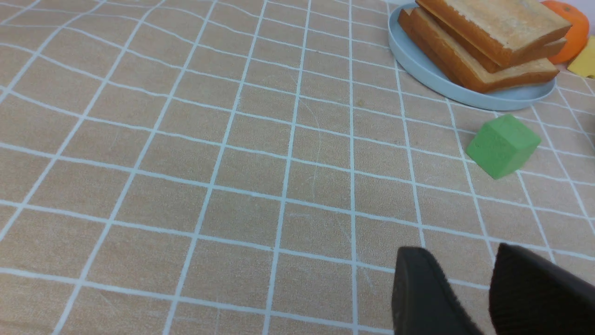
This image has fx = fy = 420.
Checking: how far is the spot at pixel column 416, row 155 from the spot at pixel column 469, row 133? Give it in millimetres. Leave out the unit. 74
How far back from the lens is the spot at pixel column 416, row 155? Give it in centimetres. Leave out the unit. 36.2
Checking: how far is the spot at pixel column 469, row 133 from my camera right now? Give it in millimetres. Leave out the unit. 399
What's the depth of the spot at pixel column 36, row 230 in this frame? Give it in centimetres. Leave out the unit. 23.8
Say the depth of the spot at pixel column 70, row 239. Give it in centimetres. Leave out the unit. 23.9
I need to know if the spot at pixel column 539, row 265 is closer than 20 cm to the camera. yes
